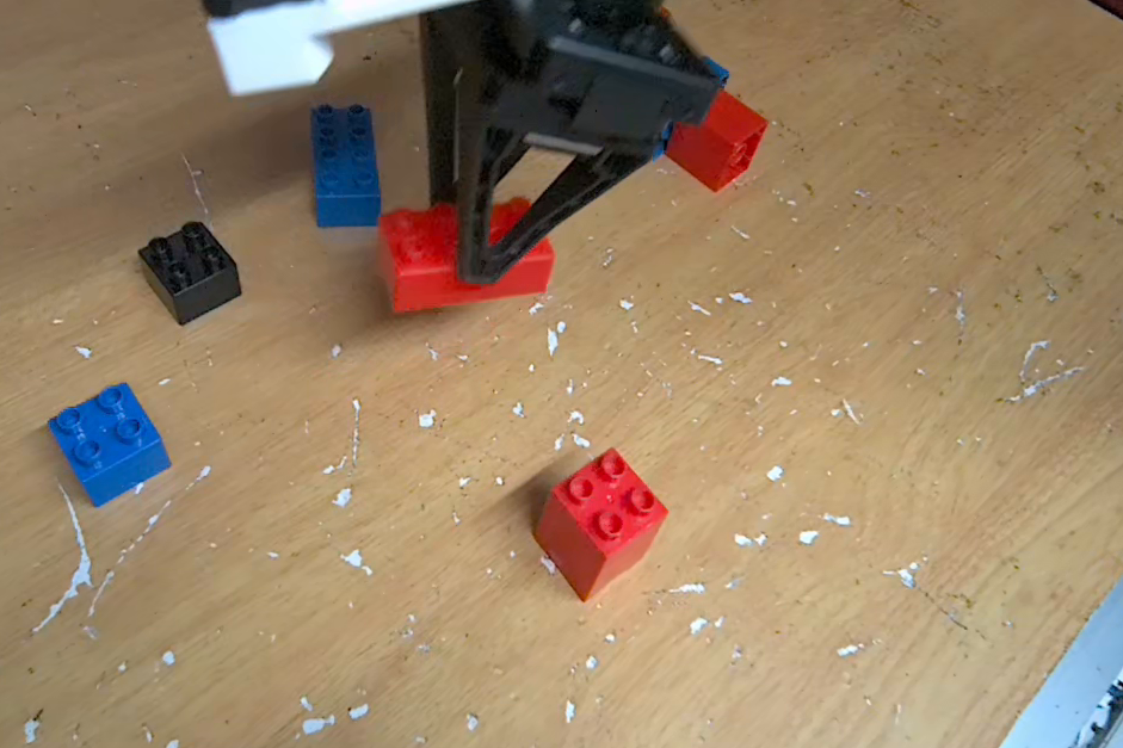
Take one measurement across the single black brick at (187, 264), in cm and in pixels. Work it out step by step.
True span ~ 3.8 cm
Endpoints: (171, 233), (212, 310)
Apparent span = sqrt((212 - 171)**2 + (310 - 233)**2) = 87 px
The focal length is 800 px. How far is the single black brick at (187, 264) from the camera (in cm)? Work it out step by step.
Depth = focal length * true span / apparent span = 800 * 3.8 / 87 = 34.9 cm
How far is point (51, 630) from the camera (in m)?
0.283
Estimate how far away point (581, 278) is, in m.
0.402
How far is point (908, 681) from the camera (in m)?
0.310
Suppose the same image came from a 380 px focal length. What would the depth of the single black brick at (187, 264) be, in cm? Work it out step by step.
Depth = focal length * true span / apparent span = 380 * 3.8 / 87 = 16.6 cm
